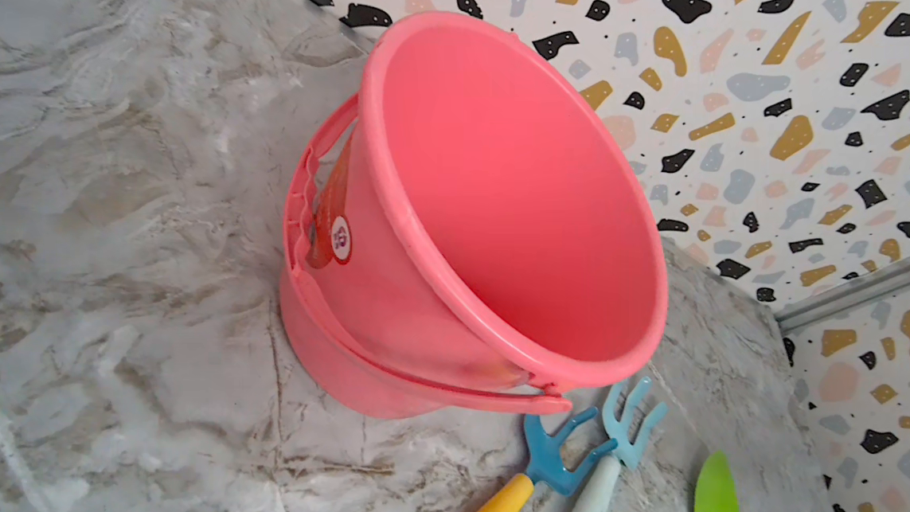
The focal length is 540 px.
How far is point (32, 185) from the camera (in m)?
0.307
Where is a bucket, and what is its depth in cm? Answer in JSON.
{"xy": [435, 305], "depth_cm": 23.0}
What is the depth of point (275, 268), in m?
0.374
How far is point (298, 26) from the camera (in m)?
0.491
